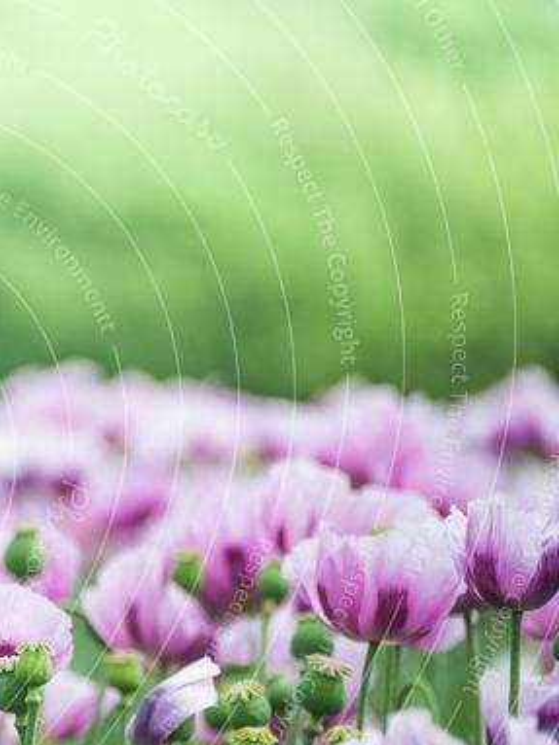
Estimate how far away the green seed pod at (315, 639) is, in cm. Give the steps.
Edge pixels: (305, 613), (305, 659)
True span: about 2.3 cm
Apparent span = 659 - 613 = 46 px
Focal length: about 7620 px
Depth = focal length * true span / apparent span = 7620 * 2.3 / 46 = 381.0 cm
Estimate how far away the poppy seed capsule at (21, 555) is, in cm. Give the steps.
Edge pixels: (24, 527), (24, 582)
True span: about 2.8 cm
Apparent span = 582 - 527 = 55 px
Depth = focal length * true span / apparent span = 7620 * 2.8 / 55 = 387.9 cm
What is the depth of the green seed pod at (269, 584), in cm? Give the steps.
Edge pixels: (271, 557), (271, 605)
True span: about 2.4 cm
Apparent span = 605 - 557 = 48 px
Depth = focal length * true span / apparent span = 7620 * 2.4 / 48 = 381.0 cm
